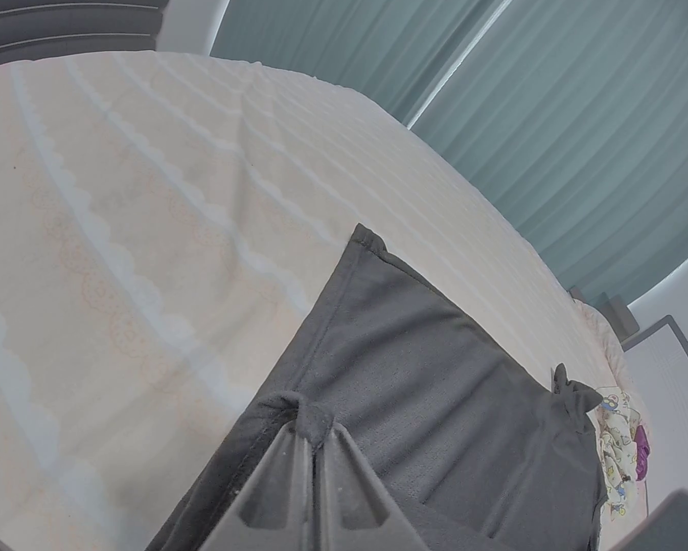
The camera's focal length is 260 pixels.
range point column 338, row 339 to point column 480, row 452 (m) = 0.15
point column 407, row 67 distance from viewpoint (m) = 1.22
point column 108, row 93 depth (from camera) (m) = 0.19
